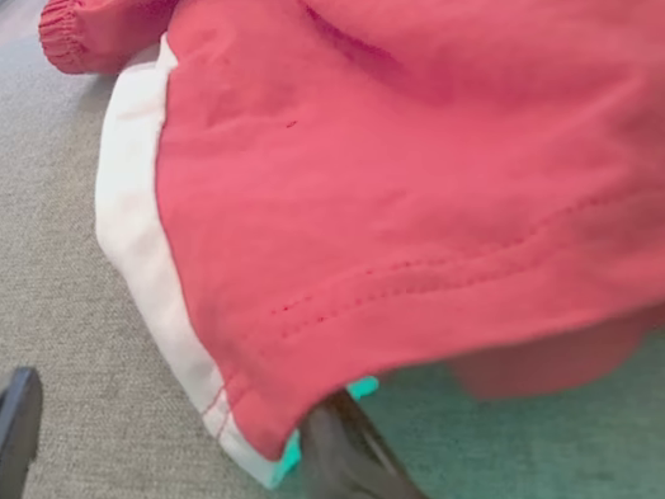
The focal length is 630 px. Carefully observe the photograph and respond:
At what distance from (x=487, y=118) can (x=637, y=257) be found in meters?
0.046

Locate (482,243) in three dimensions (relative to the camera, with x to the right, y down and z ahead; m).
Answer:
(0.022, -0.001, 0.105)

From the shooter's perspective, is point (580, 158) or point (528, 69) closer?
point (580, 158)

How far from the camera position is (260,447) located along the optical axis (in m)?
0.100

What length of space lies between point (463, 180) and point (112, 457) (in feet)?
0.281

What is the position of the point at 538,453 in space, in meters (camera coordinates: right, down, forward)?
(0.033, 0.033, 0.109)

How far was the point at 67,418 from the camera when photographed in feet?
0.426

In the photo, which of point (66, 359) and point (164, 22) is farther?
point (164, 22)

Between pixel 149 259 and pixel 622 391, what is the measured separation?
0.282 ft

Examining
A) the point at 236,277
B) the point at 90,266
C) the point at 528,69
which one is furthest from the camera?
the point at 90,266

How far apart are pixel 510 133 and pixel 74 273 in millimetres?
110

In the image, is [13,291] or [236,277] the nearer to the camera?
[236,277]

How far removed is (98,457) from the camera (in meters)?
0.122

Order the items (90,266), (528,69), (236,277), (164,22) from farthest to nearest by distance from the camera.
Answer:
1. (164,22)
2. (90,266)
3. (528,69)
4. (236,277)

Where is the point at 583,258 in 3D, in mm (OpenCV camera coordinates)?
(35, 2, 103)

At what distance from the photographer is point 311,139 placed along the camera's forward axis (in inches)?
5.96

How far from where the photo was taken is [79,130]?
0.226 metres

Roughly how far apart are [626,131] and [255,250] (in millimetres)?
60

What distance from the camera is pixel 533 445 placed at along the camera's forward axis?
4.34 inches

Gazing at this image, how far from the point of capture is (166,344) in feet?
0.380

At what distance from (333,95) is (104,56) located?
11.0 cm

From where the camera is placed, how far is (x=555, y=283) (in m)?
0.100

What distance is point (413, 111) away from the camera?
6.17 inches
